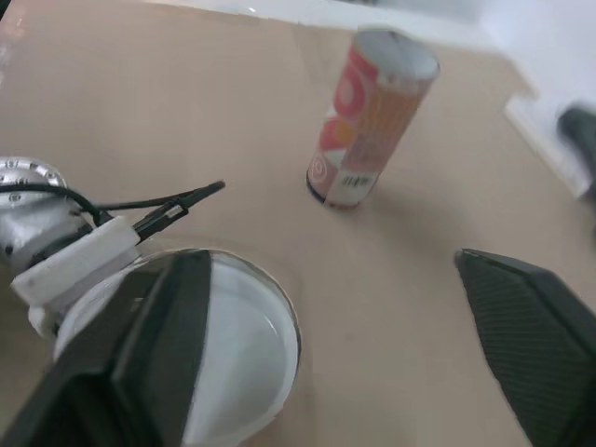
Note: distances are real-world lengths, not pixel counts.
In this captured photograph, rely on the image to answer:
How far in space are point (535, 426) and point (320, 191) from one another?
0.955ft

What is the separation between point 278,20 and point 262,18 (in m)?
0.027

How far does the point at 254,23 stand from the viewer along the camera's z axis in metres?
0.547

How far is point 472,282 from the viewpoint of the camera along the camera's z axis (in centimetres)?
9.4

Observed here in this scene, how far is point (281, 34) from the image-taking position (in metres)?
0.545

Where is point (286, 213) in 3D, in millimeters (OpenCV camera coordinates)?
(-12, -11, 343)

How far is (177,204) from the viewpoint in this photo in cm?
20.3

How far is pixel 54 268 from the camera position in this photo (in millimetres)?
149

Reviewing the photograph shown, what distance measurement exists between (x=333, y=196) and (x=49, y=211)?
0.225 meters

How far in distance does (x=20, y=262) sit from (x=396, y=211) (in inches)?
12.21

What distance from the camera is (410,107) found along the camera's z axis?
0.902 ft

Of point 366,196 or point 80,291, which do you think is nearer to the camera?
point 80,291

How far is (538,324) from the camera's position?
6.8cm

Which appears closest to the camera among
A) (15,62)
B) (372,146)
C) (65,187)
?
(65,187)

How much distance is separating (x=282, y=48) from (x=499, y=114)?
1.122 feet

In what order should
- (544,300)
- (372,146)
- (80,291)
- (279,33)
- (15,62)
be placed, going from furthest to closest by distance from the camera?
(279,33) → (15,62) → (372,146) → (80,291) → (544,300)

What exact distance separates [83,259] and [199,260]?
0.093m

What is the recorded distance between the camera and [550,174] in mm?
490

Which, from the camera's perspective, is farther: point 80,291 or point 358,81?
point 358,81

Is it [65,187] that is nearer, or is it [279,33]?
[65,187]

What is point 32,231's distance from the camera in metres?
0.205

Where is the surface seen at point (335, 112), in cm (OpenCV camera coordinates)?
(3.0, -9.3, 30.0)

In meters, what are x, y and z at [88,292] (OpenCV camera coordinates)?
(-0.092, 0.029, 0.158)
